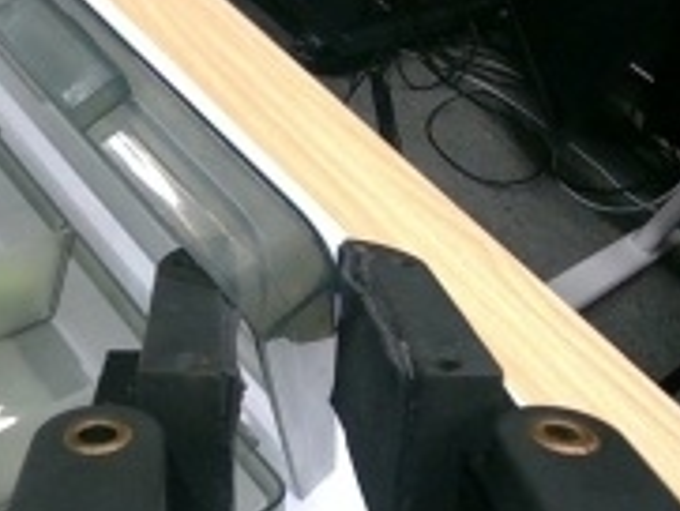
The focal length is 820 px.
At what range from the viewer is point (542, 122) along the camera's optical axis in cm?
187.1

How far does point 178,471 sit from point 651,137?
1.998m

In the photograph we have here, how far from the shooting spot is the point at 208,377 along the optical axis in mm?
75

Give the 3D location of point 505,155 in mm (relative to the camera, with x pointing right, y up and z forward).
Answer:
(332, 205, 1760)

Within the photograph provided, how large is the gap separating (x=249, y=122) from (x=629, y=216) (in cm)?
148.6

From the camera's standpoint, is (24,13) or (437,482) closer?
(437,482)

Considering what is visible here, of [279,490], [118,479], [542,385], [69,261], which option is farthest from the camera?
[542,385]

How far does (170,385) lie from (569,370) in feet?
1.059

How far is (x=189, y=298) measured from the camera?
0.090m

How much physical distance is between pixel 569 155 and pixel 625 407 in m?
1.530

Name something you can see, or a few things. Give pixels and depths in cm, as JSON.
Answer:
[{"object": "open lid", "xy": [174, 167], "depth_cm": 9.4}]

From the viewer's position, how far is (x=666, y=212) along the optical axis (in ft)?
5.335

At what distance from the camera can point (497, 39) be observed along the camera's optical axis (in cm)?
203.0

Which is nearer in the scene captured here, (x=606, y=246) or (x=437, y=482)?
(x=437, y=482)

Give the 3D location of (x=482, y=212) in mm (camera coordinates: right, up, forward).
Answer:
(260, 81, 1595)

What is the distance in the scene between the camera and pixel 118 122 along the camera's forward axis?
0.098 m

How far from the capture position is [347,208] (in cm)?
39.2

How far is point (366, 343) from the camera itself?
90mm
